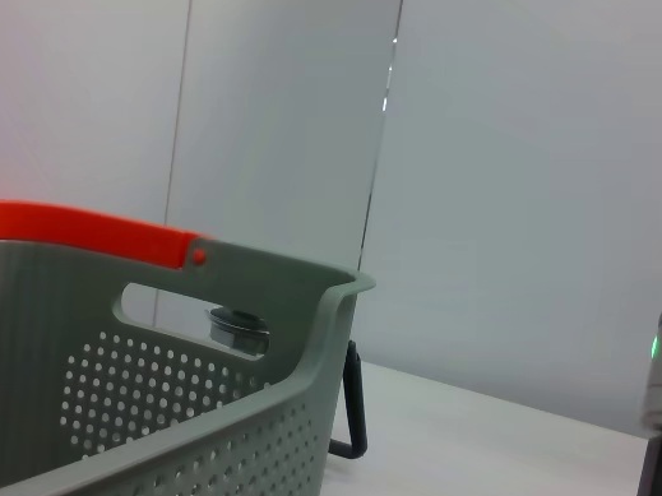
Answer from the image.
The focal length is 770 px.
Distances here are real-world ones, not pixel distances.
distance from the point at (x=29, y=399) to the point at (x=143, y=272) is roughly 4.5 in
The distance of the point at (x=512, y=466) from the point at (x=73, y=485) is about 22.0 in.
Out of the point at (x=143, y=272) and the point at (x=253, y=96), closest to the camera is the point at (x=143, y=272).
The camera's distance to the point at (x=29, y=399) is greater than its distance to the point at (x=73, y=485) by 11.2 in.
